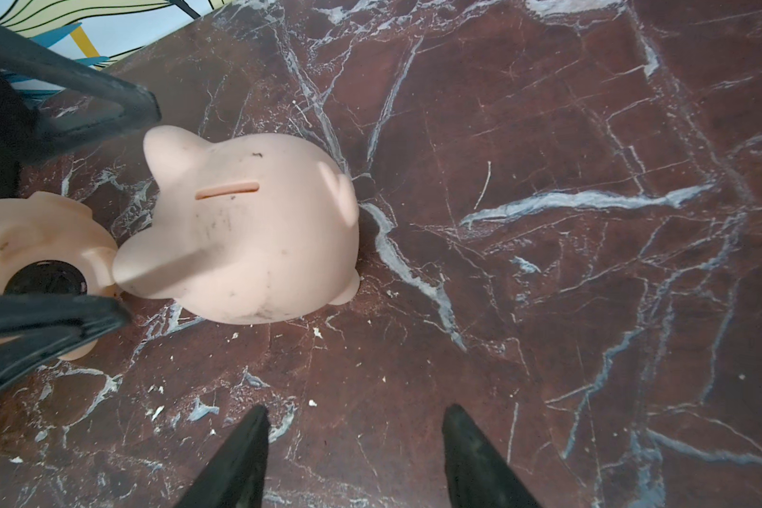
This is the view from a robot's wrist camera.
Query: How far do the arm's fingertips sit from the peach piggy bank at (248, 246)? Tell me briefly.
Result: About 8.1 centimeters.
